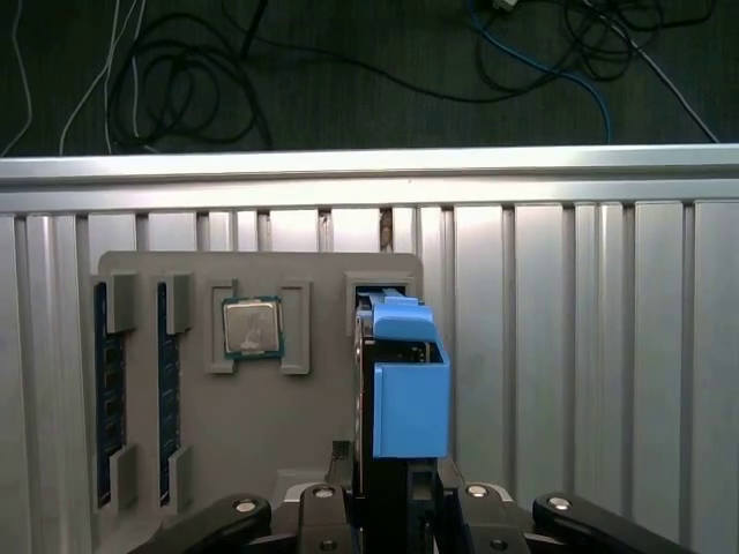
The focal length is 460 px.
In this photo, of the slatted aluminium table near column 555, row 346 and the disk near column 405, row 387, the more distant one is the slatted aluminium table.
Straight-line distance, the grey holder plate near column 311, row 403 to the spot at pixel column 552, row 368: 161 mm.
Measured from the camera, the processor chip near column 252, row 328 is 279 mm away.
The depth of the spot at pixel column 506, row 434 is 303 mm.
Checking the spot at pixel column 165, row 34 against the grey holder plate near column 311, row 403, the one with less depth is the grey holder plate near column 311, row 403.
